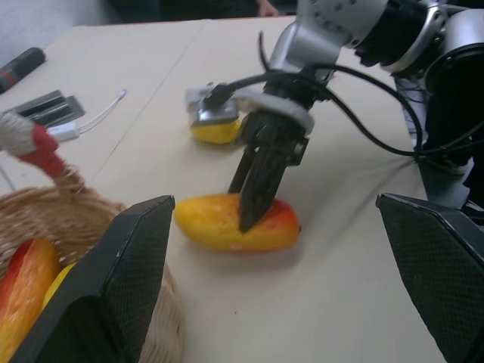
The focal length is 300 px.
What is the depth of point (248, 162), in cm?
28.9
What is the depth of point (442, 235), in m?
0.069
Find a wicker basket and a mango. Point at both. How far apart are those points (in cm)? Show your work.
Wicker basket: at (66, 213), depth ≈ 25.4 cm
Mango: at (207, 218), depth ≈ 26.7 cm
Difference in the image plane ≈ 12.0 cm
Depth difference = 26.7 - 25.4 = 1.3 cm
Total distance = √(difference in the image plane² + depth difference²) = √(12.0² + 1.3²) = 12.1 cm
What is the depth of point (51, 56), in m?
0.725
